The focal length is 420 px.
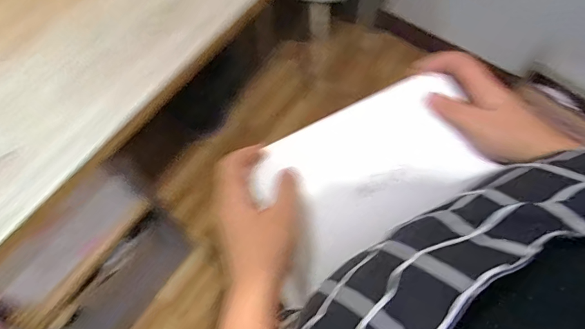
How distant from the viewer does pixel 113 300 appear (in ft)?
3.877

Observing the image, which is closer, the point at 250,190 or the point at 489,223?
the point at 489,223

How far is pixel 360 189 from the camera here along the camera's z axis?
0.379m

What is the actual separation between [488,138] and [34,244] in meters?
0.824

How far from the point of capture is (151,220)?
113.2 centimetres

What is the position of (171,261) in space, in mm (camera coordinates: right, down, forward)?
(-363, 291, 1257)

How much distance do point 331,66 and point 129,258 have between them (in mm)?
1050

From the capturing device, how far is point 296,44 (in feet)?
5.242

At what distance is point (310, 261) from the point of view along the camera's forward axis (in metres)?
0.349

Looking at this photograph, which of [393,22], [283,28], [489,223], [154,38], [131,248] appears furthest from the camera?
[393,22]

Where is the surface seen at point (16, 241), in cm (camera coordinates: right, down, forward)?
(-50.9, 14.2, 77.3)

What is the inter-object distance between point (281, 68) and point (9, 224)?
1.213m

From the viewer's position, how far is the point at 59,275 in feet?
2.878

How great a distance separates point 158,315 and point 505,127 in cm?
116.8

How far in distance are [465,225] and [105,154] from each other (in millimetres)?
740

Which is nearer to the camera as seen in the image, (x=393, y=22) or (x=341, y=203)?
(x=341, y=203)

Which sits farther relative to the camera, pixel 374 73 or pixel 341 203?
pixel 374 73

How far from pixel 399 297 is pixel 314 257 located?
5.72 inches

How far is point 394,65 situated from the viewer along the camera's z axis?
5.993 feet

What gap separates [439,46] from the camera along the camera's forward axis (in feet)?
5.988

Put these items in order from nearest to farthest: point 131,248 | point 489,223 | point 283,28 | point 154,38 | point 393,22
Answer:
point 489,223
point 154,38
point 131,248
point 283,28
point 393,22

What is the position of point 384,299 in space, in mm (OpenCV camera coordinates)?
(47, 69, 214)

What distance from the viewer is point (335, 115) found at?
0.414 m
